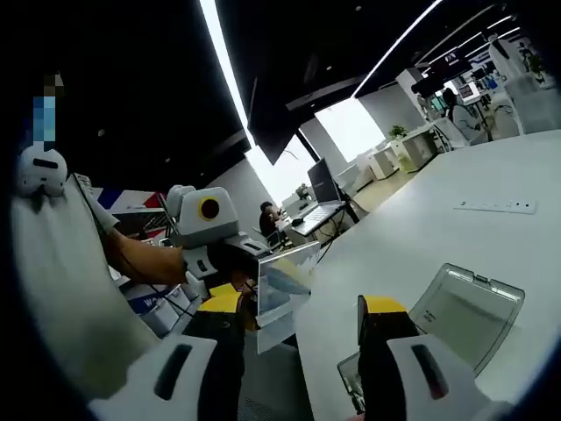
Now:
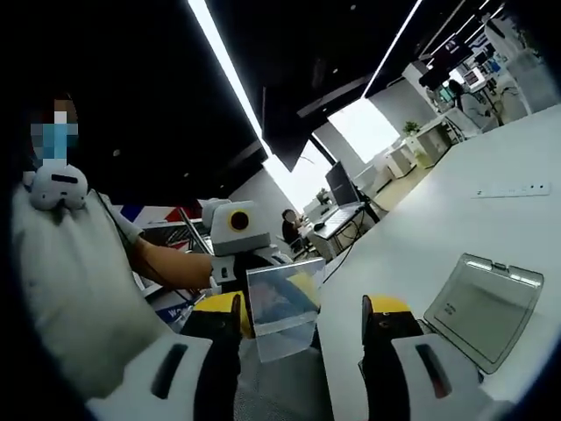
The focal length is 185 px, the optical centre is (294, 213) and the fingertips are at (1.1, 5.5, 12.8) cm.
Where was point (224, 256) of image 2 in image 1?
[195, 248]
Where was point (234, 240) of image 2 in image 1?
[204, 230]
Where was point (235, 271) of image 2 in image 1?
[212, 262]
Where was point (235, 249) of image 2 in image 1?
[205, 239]
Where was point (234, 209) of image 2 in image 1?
[204, 196]
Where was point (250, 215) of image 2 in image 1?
[220, 203]
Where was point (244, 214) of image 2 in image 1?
[214, 202]
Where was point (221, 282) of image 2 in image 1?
[202, 277]
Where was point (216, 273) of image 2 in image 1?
[192, 267]
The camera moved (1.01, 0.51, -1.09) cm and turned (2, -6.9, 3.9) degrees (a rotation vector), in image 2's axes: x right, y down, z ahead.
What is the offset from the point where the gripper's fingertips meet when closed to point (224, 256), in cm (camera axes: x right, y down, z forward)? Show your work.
Match in image 1: (195, 248)
Lens distortion: too large to triangulate
Depth by eye ~ 21.3 cm
Right of the camera ~ -8.7 cm
Down from the camera ~ 5.4 cm
Offset = (right, down, depth) - fingertips = (-8.7, 5.4, 21.3) - (1.1, 5.5, 12.8) = (-9.8, -0.1, 8.5) cm
Between the fingers? no
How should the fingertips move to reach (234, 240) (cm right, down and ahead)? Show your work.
Match in image 1: (204, 230)
Lens distortion: small
Without the rotation = (204, 230) rotated by (-2, 6.9, -3.9) degrees = (231, 241)
Shift in x = 231 - 234 = -3 px, too small to triangulate
Depth by eye ~ 21.5 cm
Right of the camera ~ -7.3 cm
Down from the camera ~ 3.4 cm
Offset = (right, down, depth) - fingertips = (-7.3, 3.4, 21.5) - (1.1, 5.5, 12.8) = (-8.4, -2.1, 8.7) cm
Between the fingers? no
